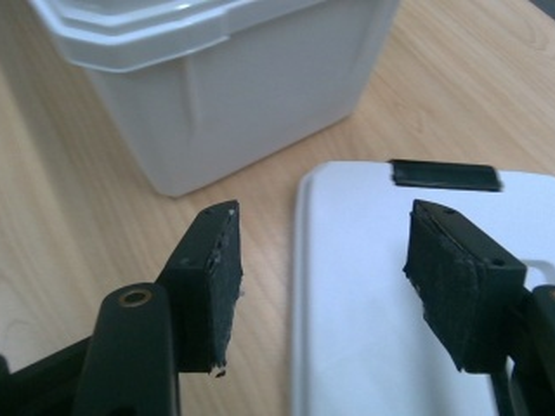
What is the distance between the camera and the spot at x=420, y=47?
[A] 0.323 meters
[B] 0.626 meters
A
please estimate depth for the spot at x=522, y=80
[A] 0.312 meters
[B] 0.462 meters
A
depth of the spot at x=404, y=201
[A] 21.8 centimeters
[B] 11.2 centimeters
A
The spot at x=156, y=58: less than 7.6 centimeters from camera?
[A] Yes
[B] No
B
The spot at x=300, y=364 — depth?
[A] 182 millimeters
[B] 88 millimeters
A
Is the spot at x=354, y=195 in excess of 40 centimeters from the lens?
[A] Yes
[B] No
B
